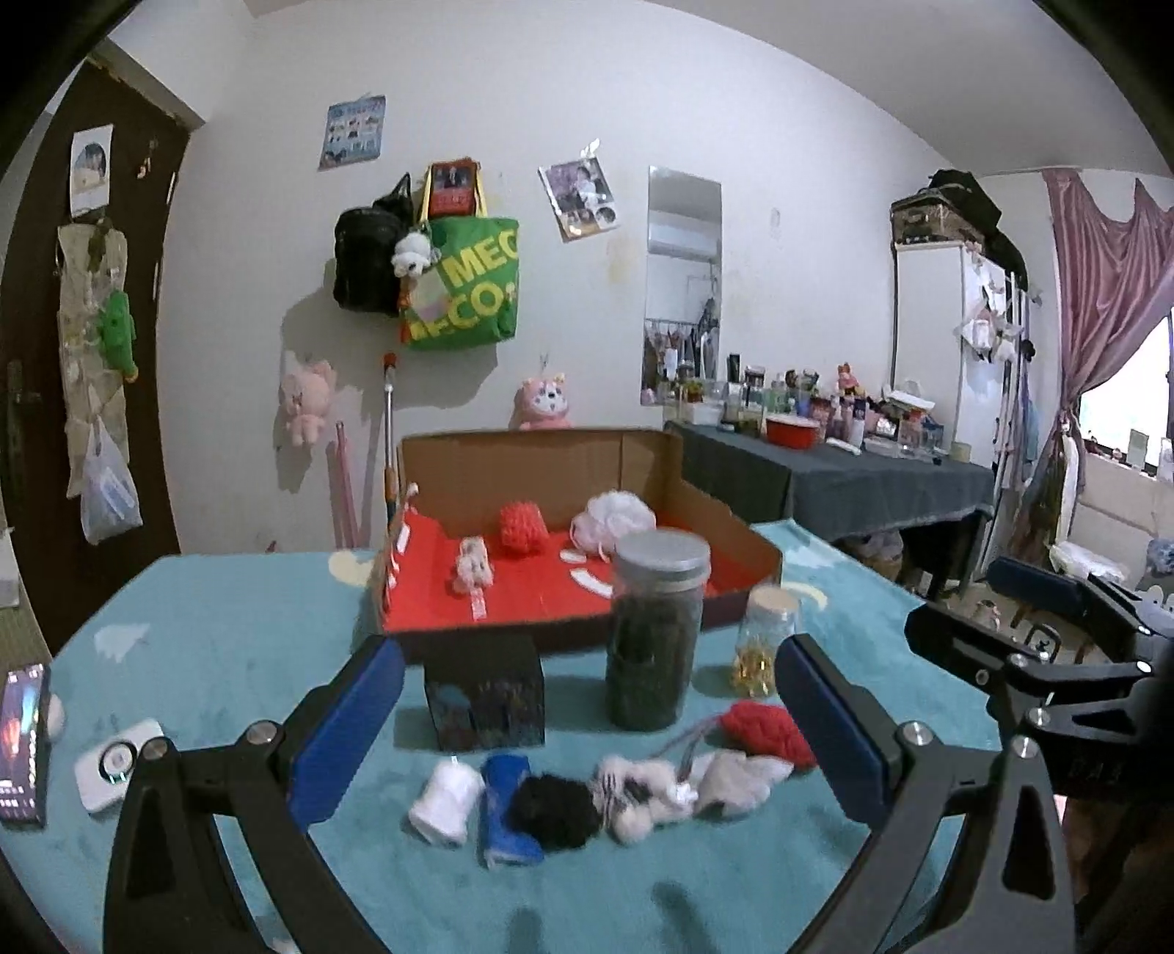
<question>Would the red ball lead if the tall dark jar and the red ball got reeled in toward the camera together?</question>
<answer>No</answer>
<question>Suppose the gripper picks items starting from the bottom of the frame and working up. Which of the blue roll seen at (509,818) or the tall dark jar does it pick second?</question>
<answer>The tall dark jar</answer>
